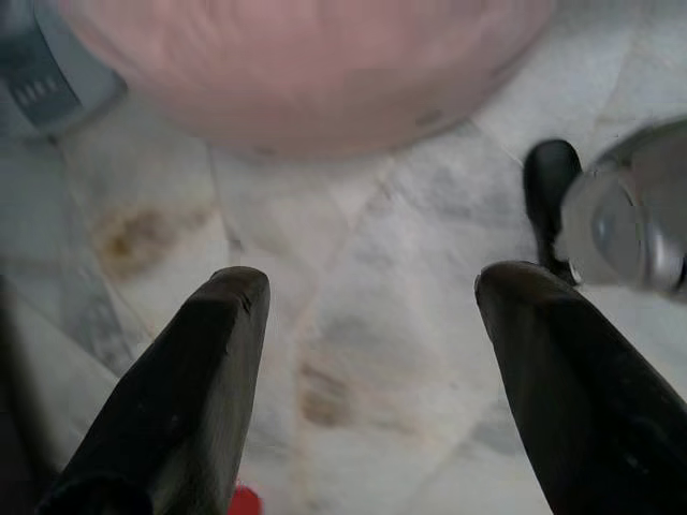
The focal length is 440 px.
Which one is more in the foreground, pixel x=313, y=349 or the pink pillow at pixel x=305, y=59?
The pink pillow at pixel x=305, y=59
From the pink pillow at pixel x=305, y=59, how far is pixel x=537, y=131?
0.335 m
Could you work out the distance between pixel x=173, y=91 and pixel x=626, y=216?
0.378 m
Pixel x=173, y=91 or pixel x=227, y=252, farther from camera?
Pixel x=227, y=252
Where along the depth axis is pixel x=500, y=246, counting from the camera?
0.584 m
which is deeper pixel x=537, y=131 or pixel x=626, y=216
Pixel x=537, y=131
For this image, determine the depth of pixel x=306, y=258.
0.660 m
